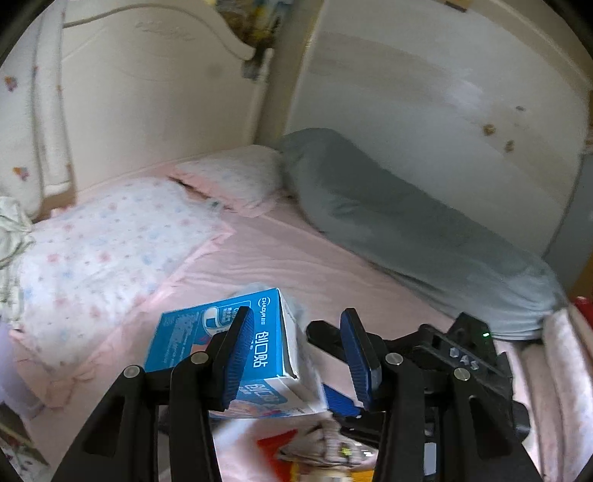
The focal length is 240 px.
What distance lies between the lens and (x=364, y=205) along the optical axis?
0.747 metres

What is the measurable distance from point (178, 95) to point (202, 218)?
0.504m

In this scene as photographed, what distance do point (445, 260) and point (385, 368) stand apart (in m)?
0.681

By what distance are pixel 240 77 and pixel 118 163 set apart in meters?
0.703

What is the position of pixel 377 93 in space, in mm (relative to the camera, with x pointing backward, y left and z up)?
(-992, -411, 767)

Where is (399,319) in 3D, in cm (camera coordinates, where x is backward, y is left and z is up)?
(-53.5, -26.2, -19.7)

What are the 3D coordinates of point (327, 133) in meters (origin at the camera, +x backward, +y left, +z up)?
(-0.870, -0.123, 0.433)

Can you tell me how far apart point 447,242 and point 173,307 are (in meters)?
0.784

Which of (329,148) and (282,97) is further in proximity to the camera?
(282,97)

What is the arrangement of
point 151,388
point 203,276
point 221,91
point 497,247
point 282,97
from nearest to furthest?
point 151,388 → point 203,276 → point 497,247 → point 221,91 → point 282,97

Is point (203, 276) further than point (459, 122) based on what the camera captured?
No

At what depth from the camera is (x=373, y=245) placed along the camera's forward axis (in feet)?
2.312

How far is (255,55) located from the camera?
899 mm

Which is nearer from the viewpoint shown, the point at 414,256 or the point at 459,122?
the point at 414,256

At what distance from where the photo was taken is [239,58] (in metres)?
0.824

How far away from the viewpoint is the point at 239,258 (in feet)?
1.910

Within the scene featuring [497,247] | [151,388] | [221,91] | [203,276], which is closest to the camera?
[151,388]

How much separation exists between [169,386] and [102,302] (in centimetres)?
37.6

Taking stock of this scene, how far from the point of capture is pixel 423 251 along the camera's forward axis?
2.098 ft

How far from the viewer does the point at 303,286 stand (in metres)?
0.551

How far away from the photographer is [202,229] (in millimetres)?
556

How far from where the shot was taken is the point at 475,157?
89.6 centimetres

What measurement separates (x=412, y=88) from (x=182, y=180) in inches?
45.51
